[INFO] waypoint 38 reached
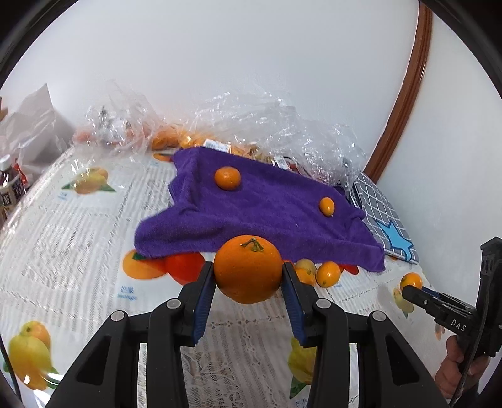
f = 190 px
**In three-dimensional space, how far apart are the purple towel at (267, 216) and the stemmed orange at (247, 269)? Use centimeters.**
20 centimeters

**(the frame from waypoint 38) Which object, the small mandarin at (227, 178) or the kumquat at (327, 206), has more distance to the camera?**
the kumquat

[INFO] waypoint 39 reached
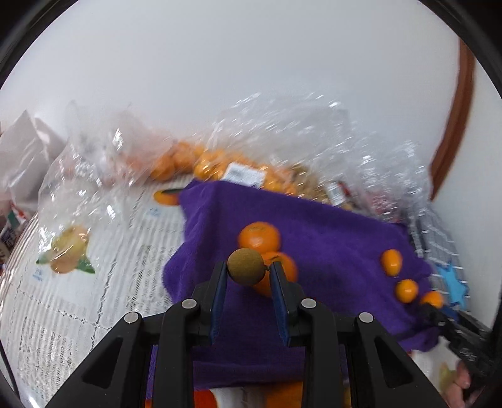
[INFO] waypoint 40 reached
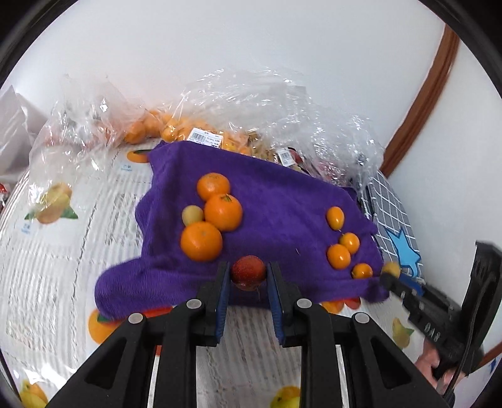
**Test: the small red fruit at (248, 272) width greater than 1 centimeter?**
yes

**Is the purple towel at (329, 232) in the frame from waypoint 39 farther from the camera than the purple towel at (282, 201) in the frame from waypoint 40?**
no

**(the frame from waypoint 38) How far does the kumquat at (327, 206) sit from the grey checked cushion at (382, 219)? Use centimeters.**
24 centimeters

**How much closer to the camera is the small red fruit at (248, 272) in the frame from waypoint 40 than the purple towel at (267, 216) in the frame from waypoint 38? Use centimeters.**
18 centimeters

